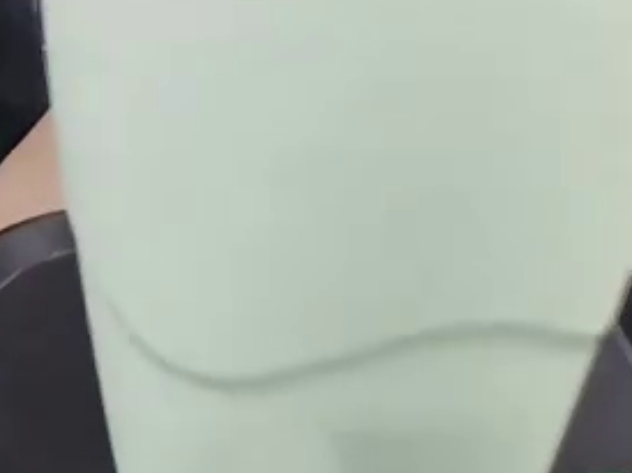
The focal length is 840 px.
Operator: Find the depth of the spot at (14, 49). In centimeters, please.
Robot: I'd say 45.6 cm.
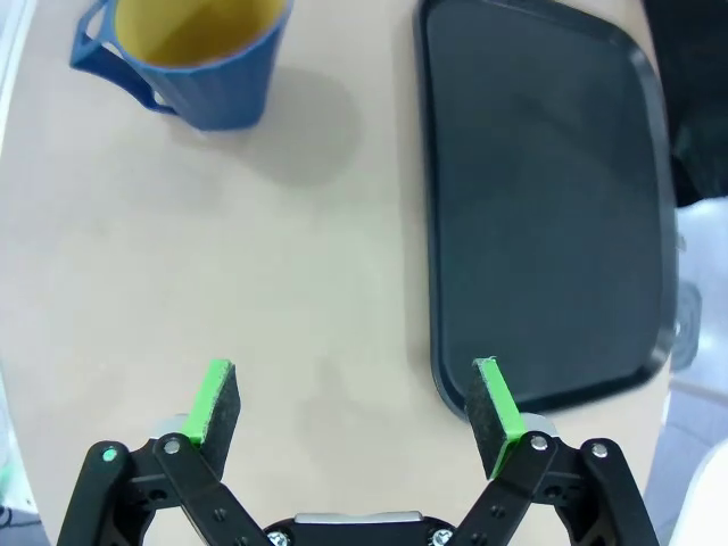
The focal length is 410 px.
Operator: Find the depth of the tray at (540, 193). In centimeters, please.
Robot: I'd say 29.0 cm.
